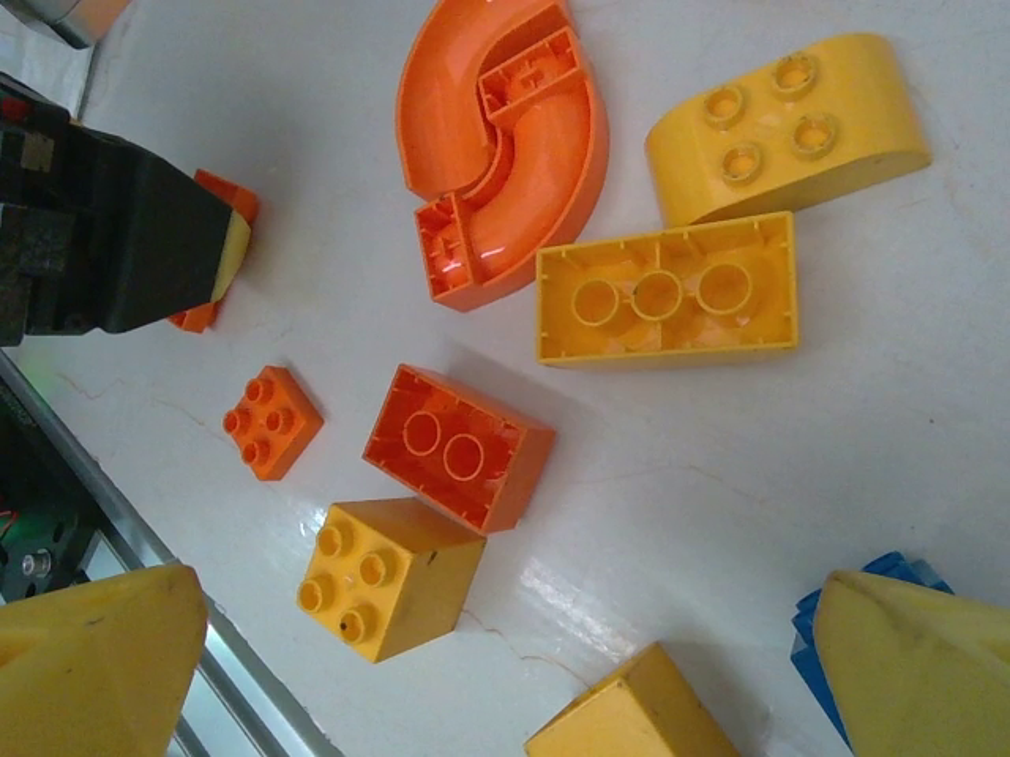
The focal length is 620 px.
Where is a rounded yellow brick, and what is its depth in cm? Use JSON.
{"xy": [789, 126], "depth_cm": 14.4}
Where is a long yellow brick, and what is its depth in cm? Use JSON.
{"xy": [666, 292], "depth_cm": 15.6}
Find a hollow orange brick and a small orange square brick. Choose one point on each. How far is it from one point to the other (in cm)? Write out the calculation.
Hollow orange brick: pixel (458, 447), depth ~ 17.7 cm
Small orange square brick: pixel (272, 420), depth ~ 22.6 cm
Gap across the image ~ 7.2 cm
Depth gap = 22.6 - 17.7 = 4.9 cm
Total distance = sqrt(gap across the image**2 + depth gap**2) = sqrt(7.2**2 + 4.9**2) = 8.7 cm
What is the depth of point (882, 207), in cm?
15.0
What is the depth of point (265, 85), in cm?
27.0
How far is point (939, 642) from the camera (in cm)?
6.9
